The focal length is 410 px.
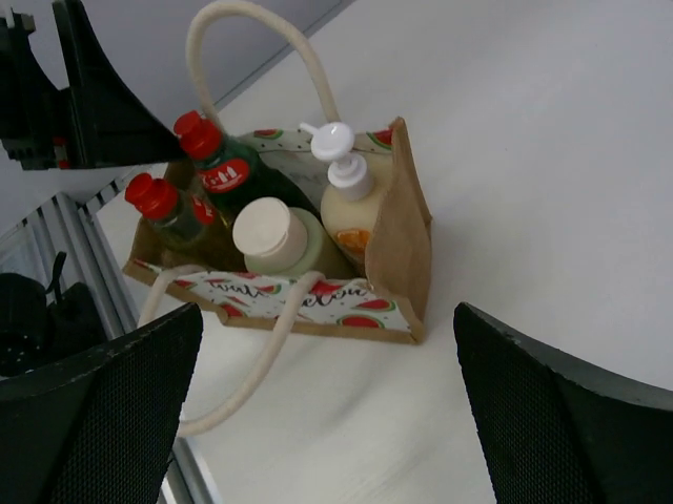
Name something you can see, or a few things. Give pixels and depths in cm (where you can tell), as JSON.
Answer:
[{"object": "pale-orange pump bottle", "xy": [347, 205], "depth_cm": 31.4}, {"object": "dark green bottle", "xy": [226, 169], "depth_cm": 32.1}, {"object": "yellow bottle", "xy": [174, 215], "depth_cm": 30.2}, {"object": "white-capped bottle", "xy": [268, 236], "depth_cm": 29.5}, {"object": "bag", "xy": [255, 12]}]

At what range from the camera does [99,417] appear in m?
0.08

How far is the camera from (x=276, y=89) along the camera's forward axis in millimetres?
604

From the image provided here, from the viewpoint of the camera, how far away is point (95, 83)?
26.7 centimetres

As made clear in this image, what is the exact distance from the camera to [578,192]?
15.47 inches

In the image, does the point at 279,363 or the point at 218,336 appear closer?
the point at 279,363

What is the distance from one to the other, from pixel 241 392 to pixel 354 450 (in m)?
0.16

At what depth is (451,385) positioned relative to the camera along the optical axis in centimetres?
35.6

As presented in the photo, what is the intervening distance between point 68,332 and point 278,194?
305 millimetres

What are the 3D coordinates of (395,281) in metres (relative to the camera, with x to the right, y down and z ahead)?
(0.044, 0.020, 0.308)

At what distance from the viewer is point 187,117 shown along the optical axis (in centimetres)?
30.2

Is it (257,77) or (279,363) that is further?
(257,77)

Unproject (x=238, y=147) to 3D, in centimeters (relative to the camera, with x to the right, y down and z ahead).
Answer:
(-7.8, -8.5, 32.5)

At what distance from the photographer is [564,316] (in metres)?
0.35

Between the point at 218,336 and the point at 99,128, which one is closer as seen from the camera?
the point at 99,128

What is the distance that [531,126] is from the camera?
17.34 inches

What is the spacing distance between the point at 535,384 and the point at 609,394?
0.02 meters

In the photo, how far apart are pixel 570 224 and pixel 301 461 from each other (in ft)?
1.09
